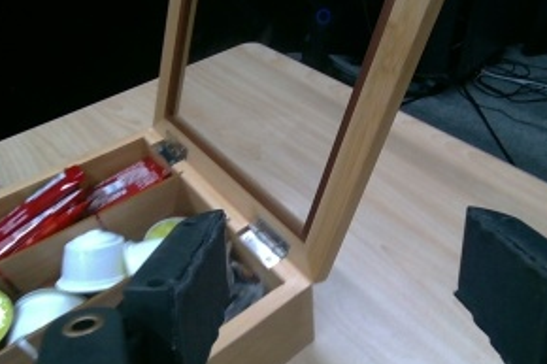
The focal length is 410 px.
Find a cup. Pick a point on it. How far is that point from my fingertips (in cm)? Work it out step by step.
Where the fingertips would meet: at (343, 231), depth ~ 11.2 cm
Cup: at (93, 266), depth ~ 27.2 cm
Forward = object depth - fingertip depth = 27.2 - 11.2 = 16.0 cm
Right of the fingertips ~ -15.4 cm
Down from the fingertips ~ 3.3 cm
Total distance = sqrt(forward**2 + right**2 + down**2) = sqrt(16.0**2 + (-15.4)**2 + 3.3**2) = 22.5 cm
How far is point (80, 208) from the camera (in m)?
0.302
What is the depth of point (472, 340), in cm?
30.1
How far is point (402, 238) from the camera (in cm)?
37.1
